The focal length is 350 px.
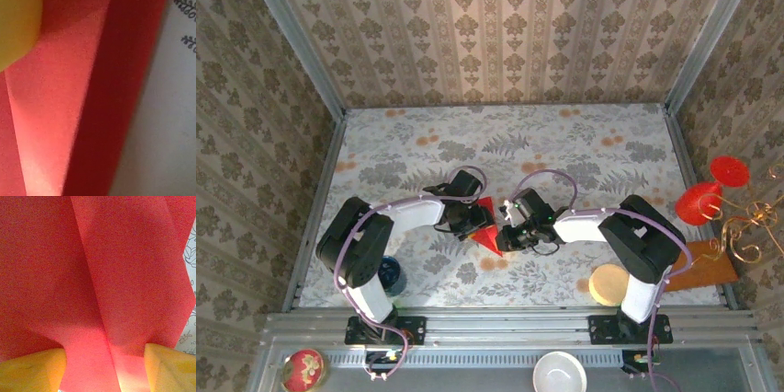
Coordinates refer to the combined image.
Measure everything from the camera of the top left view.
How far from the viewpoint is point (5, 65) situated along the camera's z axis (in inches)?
2.37

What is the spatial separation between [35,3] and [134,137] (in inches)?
1.40

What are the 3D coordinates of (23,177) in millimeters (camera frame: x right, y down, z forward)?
(-20, 22, 92)

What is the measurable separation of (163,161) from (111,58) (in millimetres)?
25

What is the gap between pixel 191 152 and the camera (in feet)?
0.240

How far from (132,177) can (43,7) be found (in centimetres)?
4.3

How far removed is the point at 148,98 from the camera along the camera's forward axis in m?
0.077

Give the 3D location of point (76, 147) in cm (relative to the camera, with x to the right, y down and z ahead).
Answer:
(-0.5, 1.1, 7.9)

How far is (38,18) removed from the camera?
0.250 ft

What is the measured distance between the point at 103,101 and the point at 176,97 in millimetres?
15

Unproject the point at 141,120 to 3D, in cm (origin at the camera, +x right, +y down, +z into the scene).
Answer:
(0.9, 0.5, 7.8)

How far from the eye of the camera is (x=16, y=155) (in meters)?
0.094

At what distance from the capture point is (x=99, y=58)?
0.248 ft

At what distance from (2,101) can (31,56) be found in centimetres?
1.9

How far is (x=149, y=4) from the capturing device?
74 mm

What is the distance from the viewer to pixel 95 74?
0.076 m

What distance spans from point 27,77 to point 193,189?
46 millimetres

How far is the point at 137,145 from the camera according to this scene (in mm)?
79
